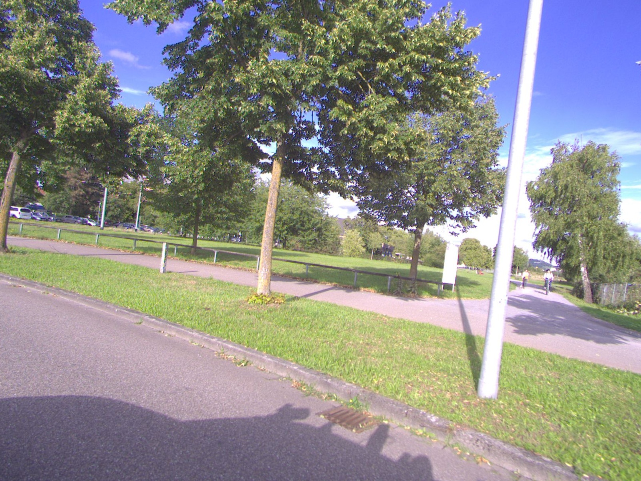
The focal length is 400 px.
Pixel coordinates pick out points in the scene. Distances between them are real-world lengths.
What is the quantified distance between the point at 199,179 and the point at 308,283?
20.3ft

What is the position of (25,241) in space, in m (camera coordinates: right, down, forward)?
(-13.47, 0.05, 18.85)

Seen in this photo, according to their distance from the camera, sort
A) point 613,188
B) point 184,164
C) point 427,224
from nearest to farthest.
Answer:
point 184,164 → point 427,224 → point 613,188

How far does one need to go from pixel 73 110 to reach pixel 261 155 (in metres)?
6.75

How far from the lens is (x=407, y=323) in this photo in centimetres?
847

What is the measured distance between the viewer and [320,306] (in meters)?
9.46

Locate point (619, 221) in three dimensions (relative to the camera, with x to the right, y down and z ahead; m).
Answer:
(21.38, -1.31, 27.18)

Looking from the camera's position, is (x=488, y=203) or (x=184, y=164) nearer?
(x=184, y=164)

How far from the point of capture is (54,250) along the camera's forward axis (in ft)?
53.7

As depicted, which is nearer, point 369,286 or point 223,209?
point 369,286

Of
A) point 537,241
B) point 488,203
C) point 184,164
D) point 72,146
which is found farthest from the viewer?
point 537,241

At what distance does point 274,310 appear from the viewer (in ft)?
25.6

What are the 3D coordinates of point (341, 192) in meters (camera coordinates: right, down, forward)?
(0.52, -1.11, 9.49)

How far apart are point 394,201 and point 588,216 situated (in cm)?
2117

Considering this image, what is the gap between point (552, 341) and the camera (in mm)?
8416

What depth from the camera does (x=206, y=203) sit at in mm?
21489

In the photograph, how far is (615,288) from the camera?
25.9m

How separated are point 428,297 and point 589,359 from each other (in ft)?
23.0

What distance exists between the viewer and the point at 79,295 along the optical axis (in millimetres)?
7578

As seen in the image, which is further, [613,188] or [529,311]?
[613,188]

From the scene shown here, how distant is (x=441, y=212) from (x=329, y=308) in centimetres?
773

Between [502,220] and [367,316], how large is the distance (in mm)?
5021

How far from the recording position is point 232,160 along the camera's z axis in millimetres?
9285
